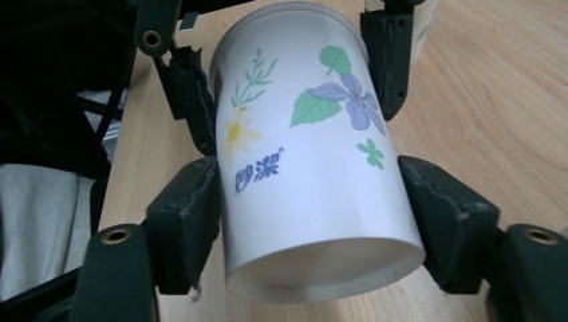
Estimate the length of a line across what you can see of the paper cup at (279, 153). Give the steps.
True size ~ 4.9 cm
Edges: (218, 158), (390, 145)
Size in pixels = sqrt((390 - 218)**2 + (158 - 145)**2) = 172 px
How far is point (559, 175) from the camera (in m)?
0.200
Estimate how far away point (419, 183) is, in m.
0.074
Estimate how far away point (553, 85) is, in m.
0.248
